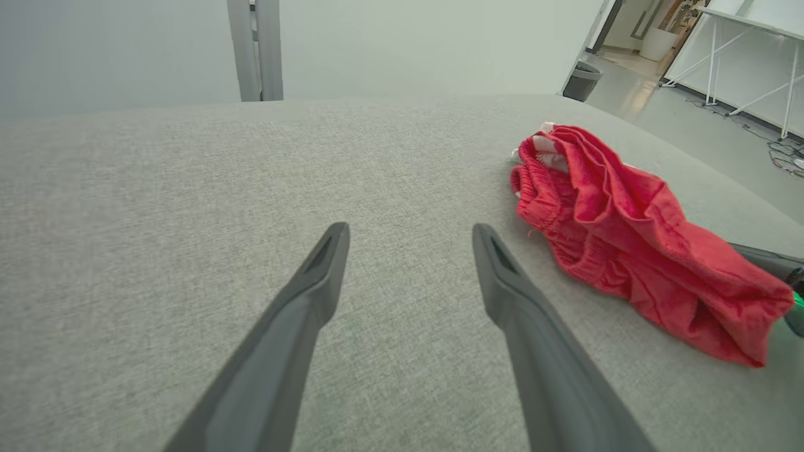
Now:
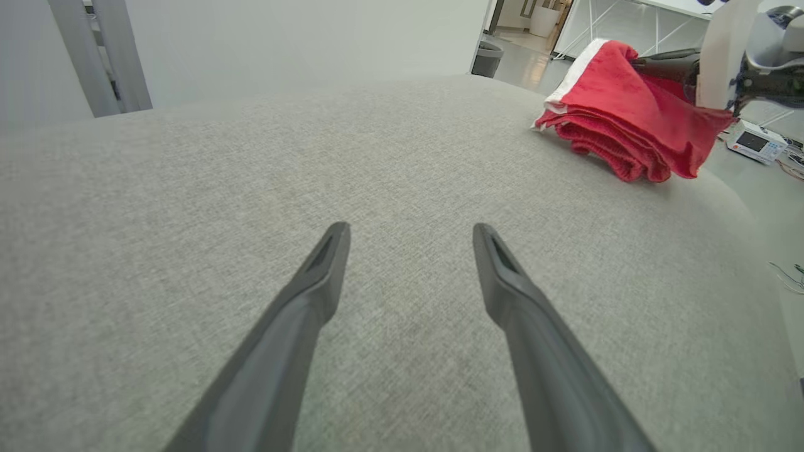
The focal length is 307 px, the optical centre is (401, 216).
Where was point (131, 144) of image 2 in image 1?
[291, 124]
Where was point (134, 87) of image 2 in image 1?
[273, 80]
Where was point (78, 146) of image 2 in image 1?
[258, 120]
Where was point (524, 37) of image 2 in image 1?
[632, 59]
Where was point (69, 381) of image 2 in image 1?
[268, 250]
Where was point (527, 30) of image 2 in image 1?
[637, 52]
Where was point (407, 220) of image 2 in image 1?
[476, 205]
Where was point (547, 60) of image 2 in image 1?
[654, 87]
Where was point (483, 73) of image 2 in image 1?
[574, 95]
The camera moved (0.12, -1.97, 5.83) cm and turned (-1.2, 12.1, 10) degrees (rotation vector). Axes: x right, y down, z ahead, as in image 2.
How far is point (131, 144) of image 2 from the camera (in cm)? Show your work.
Same point in image 1: (291, 124)
Lens distortion: too large to triangulate
Estimated depth ≈ 18.0 cm
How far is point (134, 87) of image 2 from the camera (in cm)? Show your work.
Same point in image 1: (273, 80)
Lens distortion: too large to triangulate
Estimated depth ≈ 43.7 cm
